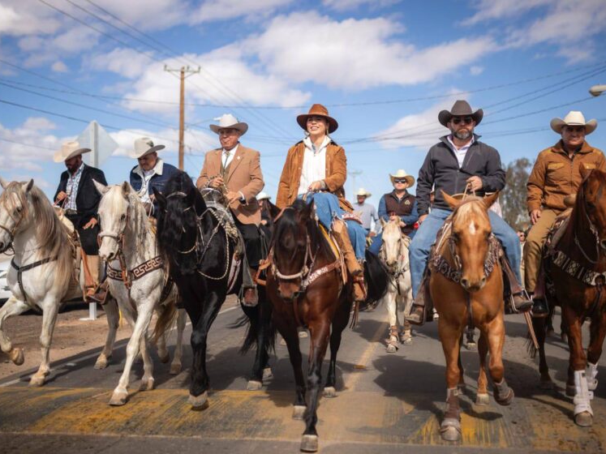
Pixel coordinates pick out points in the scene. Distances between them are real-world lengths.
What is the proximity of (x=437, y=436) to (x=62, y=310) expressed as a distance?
531 inches

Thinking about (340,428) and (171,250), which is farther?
(171,250)

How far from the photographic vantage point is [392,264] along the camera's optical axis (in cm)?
1107

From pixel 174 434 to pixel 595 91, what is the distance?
20359 millimetres

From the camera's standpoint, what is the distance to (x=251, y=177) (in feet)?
26.6

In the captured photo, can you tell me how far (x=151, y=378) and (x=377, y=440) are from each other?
3.40 m

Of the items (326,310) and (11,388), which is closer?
(326,310)

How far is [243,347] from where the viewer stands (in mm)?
7817

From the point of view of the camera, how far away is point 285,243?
5.39 meters

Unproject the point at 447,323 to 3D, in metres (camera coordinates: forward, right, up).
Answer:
(5.55, 1.45, -0.96)

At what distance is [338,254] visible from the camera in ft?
20.5

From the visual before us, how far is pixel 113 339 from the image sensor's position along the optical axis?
8983mm

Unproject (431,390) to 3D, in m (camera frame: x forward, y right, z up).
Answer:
(6.99, 1.63, -2.06)

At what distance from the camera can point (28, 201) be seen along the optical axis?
776 centimetres

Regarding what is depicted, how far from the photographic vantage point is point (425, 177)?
22.9ft

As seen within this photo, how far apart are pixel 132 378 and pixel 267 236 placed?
2.82 m

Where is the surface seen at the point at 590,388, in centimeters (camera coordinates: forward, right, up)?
(580, 302, -170)

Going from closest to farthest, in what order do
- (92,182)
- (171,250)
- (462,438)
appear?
(462,438), (171,250), (92,182)

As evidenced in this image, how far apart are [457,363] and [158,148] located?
547 cm

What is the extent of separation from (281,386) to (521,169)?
250ft

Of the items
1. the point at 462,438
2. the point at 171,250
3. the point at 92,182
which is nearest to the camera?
the point at 462,438

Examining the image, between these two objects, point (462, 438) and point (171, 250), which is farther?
point (171, 250)

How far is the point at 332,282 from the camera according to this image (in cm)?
595
